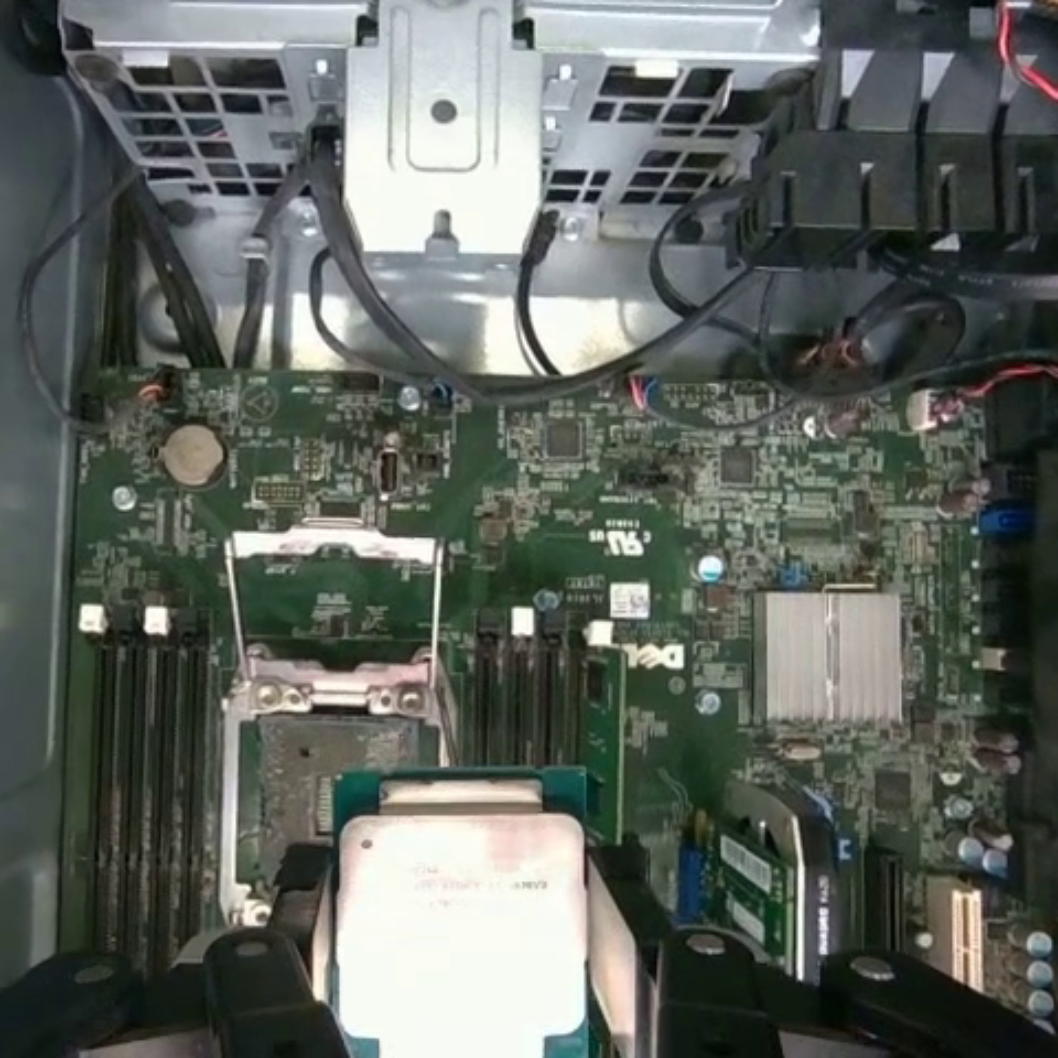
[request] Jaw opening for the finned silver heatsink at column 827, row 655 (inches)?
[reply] 1.9
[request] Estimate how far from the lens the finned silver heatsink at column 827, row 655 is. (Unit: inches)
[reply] 11.0
